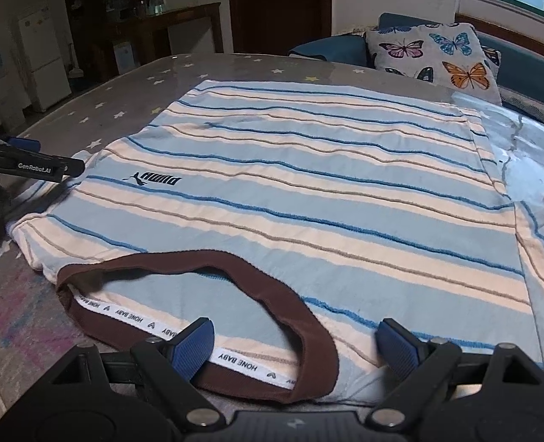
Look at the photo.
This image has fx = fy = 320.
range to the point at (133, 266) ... 20 centimetres.
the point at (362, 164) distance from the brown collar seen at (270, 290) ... 16 centimetres.
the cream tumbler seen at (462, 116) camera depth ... Not in frame.
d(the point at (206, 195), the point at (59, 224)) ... 15 centimetres.
